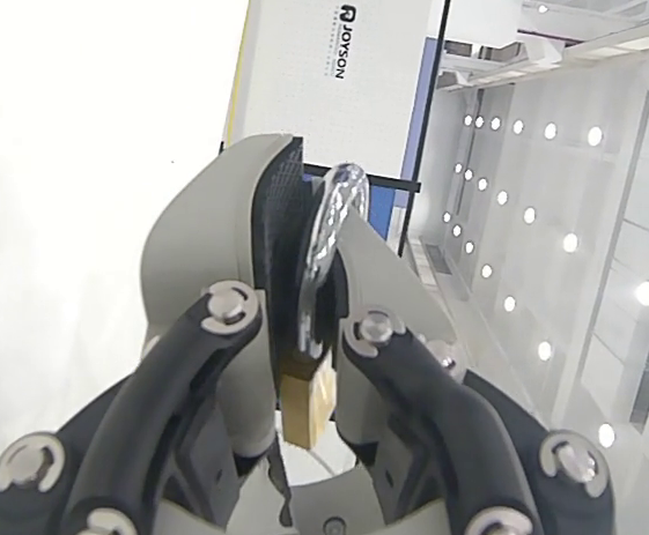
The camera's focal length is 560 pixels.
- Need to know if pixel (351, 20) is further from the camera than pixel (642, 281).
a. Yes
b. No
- b.
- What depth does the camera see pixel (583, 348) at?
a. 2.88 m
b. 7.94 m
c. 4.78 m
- b.
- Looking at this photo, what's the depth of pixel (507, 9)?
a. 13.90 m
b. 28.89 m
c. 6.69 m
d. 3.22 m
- c.
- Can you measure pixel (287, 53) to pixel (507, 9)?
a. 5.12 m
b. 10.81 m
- a.
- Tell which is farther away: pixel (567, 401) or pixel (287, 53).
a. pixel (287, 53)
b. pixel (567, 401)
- b.
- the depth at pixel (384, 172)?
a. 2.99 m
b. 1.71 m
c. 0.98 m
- a.
